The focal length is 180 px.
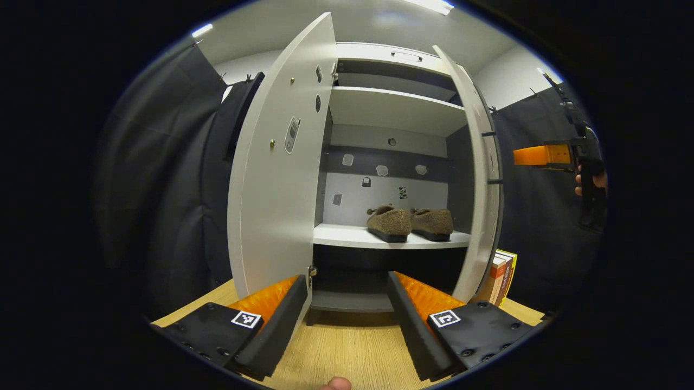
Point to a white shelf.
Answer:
[347, 236]

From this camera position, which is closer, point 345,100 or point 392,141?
point 345,100

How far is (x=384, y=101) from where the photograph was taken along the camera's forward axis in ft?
1.502

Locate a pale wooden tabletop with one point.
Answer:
[347,352]

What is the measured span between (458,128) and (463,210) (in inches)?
14.43

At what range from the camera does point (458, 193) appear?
57.0 cm

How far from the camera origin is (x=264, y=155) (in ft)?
0.473

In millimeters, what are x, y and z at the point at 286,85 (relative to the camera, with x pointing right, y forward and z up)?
(-68, 150, 143)

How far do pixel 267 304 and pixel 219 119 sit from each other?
114.2 cm

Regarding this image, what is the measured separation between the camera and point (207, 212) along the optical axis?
0.719 m

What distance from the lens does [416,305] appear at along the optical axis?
0.276ft

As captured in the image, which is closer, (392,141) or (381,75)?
(381,75)

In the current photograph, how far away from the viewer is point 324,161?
574mm

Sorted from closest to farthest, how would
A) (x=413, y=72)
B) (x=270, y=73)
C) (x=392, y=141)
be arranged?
(x=270, y=73), (x=413, y=72), (x=392, y=141)

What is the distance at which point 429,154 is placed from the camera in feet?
2.140

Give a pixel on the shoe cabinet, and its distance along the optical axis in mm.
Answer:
(390, 108), 499 mm

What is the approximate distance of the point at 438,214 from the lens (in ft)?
1.281

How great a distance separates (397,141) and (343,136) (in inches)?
8.63

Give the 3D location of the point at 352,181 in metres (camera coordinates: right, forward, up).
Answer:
(0.023, 0.661, 0.067)

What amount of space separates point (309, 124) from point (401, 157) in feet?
1.589
